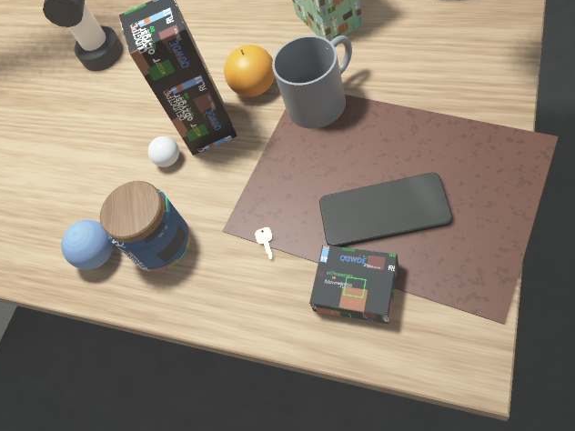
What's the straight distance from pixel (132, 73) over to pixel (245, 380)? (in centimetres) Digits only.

80.9

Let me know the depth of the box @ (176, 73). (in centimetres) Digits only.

68.4

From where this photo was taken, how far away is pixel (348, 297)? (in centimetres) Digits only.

63.7

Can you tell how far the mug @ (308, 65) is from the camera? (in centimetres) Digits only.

79.6

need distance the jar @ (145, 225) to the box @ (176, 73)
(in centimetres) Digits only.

18.6

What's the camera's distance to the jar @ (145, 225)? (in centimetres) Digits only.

65.8

